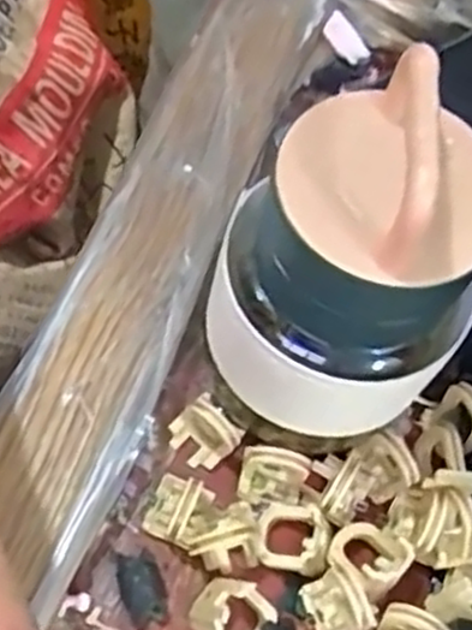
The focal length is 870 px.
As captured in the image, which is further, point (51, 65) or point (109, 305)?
point (51, 65)

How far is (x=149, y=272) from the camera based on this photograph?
12.36 inches

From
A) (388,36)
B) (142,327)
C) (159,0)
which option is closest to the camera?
(142,327)

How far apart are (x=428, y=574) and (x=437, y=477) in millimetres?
34

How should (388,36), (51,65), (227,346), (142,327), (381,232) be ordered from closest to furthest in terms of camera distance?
1. (381,232)
2. (227,346)
3. (142,327)
4. (388,36)
5. (51,65)

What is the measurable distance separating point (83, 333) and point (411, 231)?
136 millimetres

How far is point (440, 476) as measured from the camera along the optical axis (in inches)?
11.23

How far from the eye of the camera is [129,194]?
0.332 meters

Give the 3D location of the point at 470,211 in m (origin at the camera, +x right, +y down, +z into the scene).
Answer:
(0.058, -0.025, 0.223)

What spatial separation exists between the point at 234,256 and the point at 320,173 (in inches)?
1.70

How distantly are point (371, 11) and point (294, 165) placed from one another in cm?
19.2

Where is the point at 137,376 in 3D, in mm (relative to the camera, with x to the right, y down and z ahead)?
(-34, 21, 296)

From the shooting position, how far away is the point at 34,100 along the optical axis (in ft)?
2.570

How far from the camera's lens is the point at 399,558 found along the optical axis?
273mm

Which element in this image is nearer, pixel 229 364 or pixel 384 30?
pixel 229 364

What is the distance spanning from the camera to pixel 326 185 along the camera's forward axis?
226 millimetres

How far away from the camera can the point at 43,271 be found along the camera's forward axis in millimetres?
879

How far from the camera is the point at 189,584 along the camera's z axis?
10.98 inches

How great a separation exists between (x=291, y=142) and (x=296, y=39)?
16.9 cm

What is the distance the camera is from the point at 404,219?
204 mm

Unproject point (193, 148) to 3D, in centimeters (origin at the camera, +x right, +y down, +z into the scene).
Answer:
(-1.6, -6.3, 34.1)

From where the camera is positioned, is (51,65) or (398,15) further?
(51,65)

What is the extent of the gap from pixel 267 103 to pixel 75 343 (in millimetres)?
131
